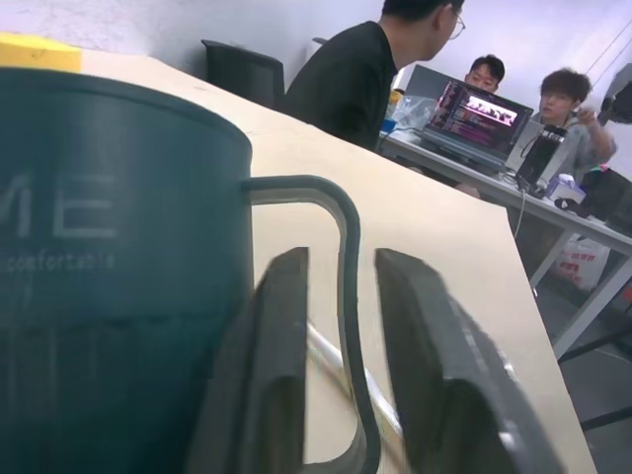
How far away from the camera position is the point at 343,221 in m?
0.10

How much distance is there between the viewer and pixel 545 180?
1274 millimetres

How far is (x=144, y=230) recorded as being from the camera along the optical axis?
0.07 metres

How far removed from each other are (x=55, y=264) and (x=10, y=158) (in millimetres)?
19

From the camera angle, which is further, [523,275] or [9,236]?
[523,275]

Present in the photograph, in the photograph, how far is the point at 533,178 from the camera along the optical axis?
1.28 meters

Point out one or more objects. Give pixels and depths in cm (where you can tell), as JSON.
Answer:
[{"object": "desk", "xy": [464, 173]}, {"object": "thin handle", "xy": [348, 296], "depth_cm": 9.5}]

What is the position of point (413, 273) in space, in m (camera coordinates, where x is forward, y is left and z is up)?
(0.081, -0.020, -0.007)

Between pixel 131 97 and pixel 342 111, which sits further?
pixel 342 111

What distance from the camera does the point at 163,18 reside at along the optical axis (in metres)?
0.86

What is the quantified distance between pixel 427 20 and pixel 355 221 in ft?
3.45

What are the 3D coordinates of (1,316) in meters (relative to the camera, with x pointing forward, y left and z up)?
(0.060, 0.049, -0.012)

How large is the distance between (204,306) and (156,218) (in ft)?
0.07

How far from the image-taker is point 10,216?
62 mm

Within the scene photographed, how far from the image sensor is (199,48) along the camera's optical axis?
995mm

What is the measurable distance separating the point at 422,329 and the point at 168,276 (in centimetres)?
4.8

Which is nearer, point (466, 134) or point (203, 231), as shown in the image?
point (203, 231)

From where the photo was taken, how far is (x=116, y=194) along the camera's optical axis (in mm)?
70
